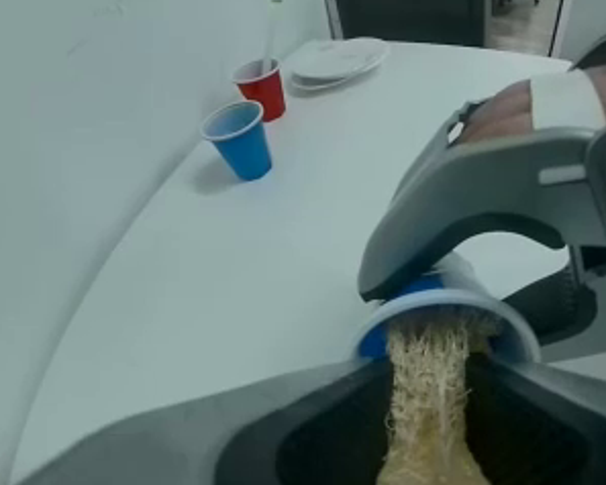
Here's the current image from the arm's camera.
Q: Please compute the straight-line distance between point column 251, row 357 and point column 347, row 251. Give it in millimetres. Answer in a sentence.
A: A straight line from point column 251, row 357 to point column 347, row 251 would be 128 mm long.
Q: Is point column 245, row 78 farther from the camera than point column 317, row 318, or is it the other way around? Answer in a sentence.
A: Comparing how far point column 245, row 78 and point column 317, row 318 are from the camera, the farther is point column 245, row 78.
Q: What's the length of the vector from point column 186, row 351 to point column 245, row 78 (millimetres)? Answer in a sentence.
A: The segment joining point column 186, row 351 and point column 245, row 78 has a length of 369 mm.
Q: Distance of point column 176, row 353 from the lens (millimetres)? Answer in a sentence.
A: The estimated depth of point column 176, row 353 from the camera is 303 mm.
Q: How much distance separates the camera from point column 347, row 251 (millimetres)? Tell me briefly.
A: The depth at point column 347, row 251 is 300 mm.
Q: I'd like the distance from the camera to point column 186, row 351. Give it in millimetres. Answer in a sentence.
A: By my estimate, point column 186, row 351 is 300 mm from the camera.
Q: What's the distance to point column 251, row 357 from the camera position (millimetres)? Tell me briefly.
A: The depth of point column 251, row 357 is 276 mm.
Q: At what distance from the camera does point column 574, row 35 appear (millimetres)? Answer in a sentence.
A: The distance from the camera to point column 574, row 35 comes out to 1312 mm.
